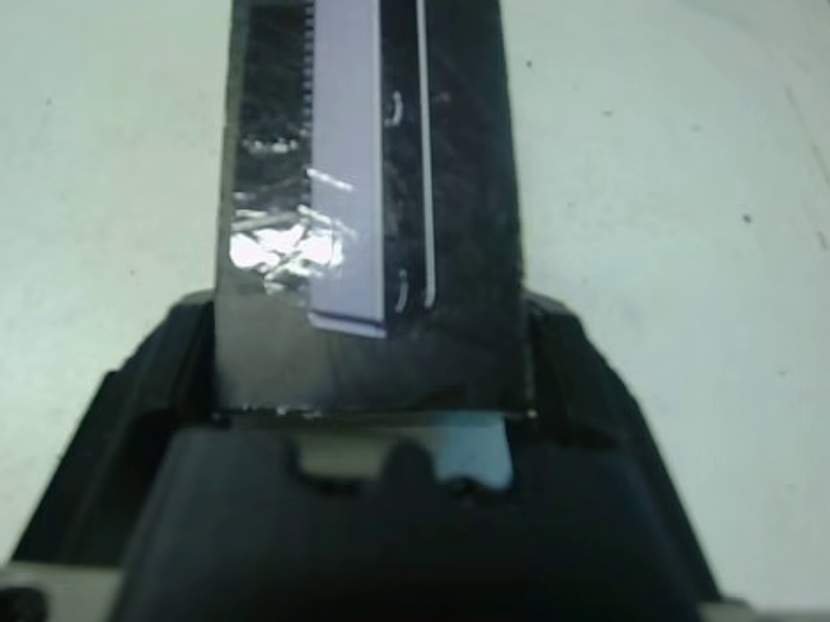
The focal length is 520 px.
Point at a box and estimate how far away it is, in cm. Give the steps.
Pixel: (372, 291)
Opposite edges: (224, 167), (513, 167)
Size in the image = 513 - 224 = 289 px
Real size: about 5.4 cm
Depth = focal length * real size / size in the image = 520 * 5.4 / 289 = 9.7 cm
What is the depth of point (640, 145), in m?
0.179
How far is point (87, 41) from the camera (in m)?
0.141
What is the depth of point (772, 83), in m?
0.217
